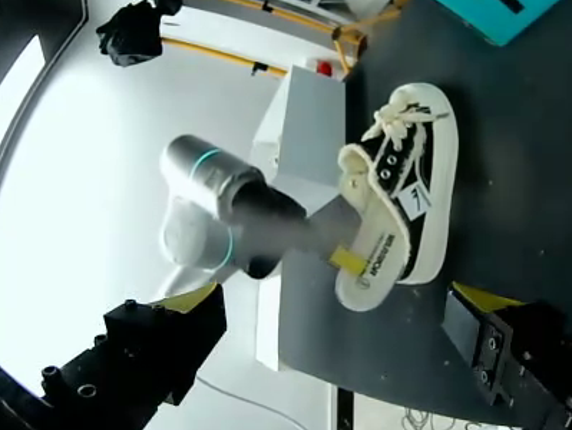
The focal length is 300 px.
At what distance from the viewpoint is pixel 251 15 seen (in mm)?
2011

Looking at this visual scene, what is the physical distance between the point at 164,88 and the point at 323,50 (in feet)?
4.228

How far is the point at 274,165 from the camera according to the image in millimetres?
922

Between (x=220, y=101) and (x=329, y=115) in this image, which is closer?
(x=329, y=115)

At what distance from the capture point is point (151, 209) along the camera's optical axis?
165.8cm

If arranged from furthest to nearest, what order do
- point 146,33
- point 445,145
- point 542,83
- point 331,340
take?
point 146,33
point 331,340
point 445,145
point 542,83

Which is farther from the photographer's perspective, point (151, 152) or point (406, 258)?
point (151, 152)

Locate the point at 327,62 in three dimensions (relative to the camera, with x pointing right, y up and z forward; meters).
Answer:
(0.310, 1.251, 2.251)

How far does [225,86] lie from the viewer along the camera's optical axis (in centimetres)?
201.4

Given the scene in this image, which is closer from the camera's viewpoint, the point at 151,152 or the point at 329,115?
the point at 329,115

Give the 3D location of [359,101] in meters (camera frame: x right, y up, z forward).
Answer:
(0.149, 0.238, 0.589)

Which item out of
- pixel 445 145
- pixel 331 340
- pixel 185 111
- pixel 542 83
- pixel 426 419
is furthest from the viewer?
pixel 185 111

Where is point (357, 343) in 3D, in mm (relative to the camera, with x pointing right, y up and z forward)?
(106, -207, 444)

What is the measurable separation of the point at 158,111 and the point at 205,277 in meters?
1.715

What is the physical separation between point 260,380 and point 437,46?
176.1 centimetres

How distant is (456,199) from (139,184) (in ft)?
5.755

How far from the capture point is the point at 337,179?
0.584 metres

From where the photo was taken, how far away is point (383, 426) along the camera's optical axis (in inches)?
50.85

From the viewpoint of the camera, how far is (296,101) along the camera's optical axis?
606mm

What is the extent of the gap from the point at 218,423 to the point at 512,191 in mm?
1812

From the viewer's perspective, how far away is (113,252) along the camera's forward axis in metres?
1.527

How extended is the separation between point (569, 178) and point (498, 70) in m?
0.158

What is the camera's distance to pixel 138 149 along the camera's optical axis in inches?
67.67
